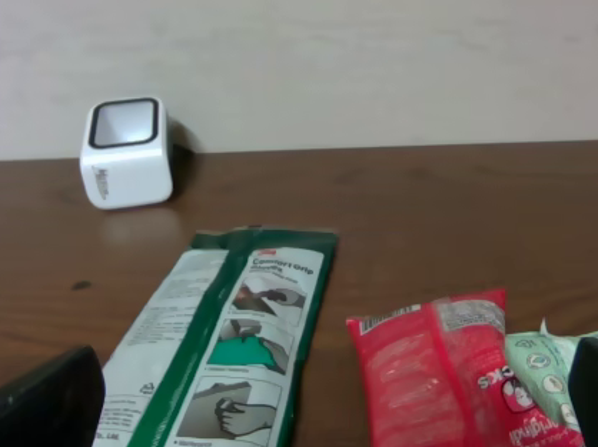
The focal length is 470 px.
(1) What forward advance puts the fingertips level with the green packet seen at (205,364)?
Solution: 14.8cm
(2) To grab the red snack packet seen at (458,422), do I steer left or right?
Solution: Right
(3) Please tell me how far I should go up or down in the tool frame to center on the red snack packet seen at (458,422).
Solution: 11.8cm down
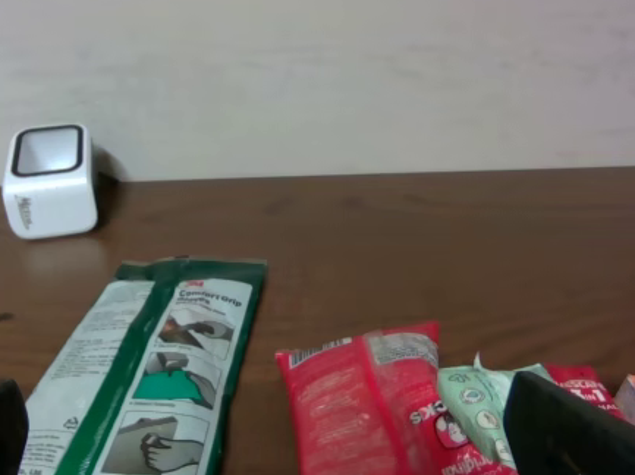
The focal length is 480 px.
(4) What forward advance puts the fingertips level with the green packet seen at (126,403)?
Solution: 14.5cm
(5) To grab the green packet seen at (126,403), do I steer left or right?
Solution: Left
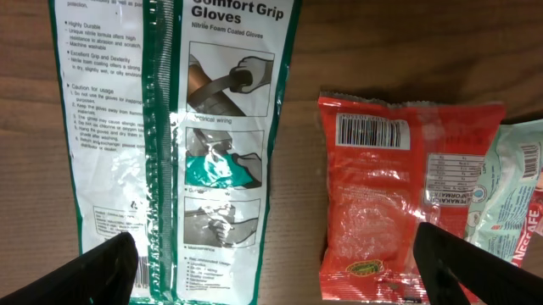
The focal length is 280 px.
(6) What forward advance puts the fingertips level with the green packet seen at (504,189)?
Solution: 9.7cm
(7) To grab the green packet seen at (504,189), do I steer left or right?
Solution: Right
